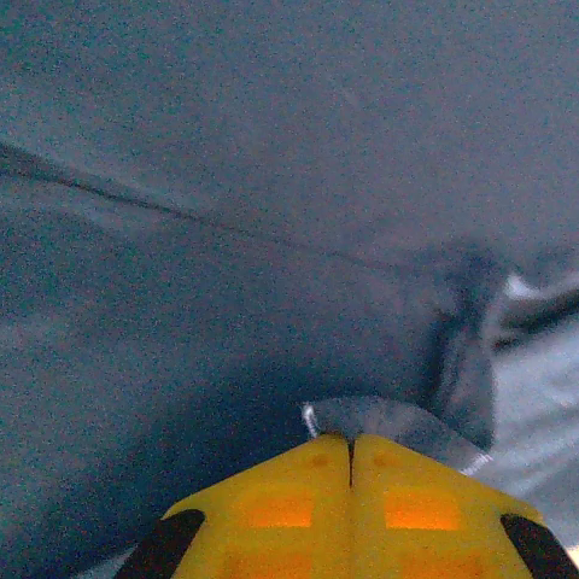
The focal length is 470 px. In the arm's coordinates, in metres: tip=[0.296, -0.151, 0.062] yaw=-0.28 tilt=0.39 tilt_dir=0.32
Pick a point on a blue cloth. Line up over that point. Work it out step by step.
Blue cloth: pixel (393, 421)
Where the gripper would land: (318, 400)
Error right in the image ≈ 0.019 m
Error up in the image ≈ -0.007 m
Image right, in the arm's axes = (cos(yaw), sin(yaw)) = (cos(-0.28), sin(-0.28)) = (0.961, -0.276)
Image up, in the arm's axes = (-sin(yaw), cos(yaw)) = (0.276, 0.961)
Move = error right × image right + error up × image up = 0.019 × (0.961, -0.276) + (-0.007) × (0.276, 0.961) = (0.016, -0.012) m
Goal = tip + move = (0.296, -0.151) + (0.016, -0.012) = (0.312, -0.163) m
Distance to move = √(0.016² + (-0.012)²) = 0.02000 m
Lined up already (within 0.02 m)? 0.02000 ≥ 0.02, so no
